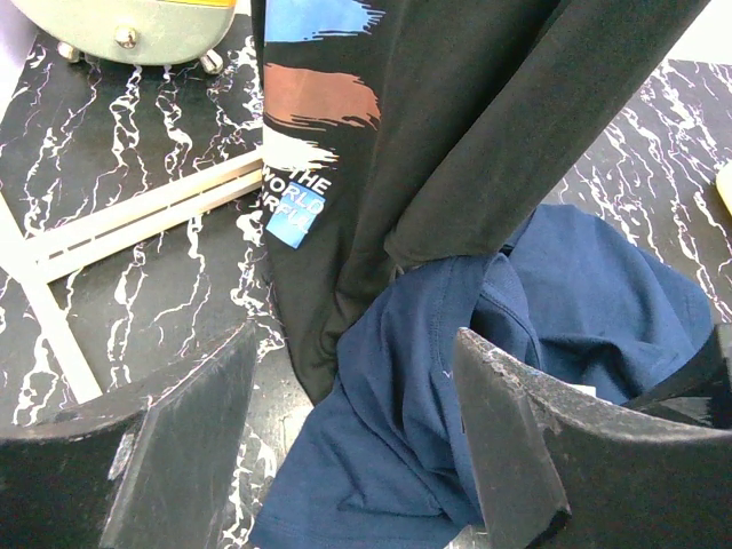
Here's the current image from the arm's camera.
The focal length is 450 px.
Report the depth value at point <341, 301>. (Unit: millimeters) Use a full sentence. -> The depth of point <341, 301> is 377 millimeters.
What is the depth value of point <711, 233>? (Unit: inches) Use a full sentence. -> Point <711, 233> sits 21.1 inches from the camera.
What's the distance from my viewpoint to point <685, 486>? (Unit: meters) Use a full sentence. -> Looking through the camera, point <685, 486> is about 0.047 meters away.
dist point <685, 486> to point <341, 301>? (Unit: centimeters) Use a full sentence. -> The segment joining point <685, 486> and point <341, 301> has a length of 33.4 centimeters.
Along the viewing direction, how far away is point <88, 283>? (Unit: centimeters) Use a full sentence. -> Measured from the camera, point <88, 283> is 38.8 centimeters away.
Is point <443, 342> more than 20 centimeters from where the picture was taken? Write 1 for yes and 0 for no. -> 1
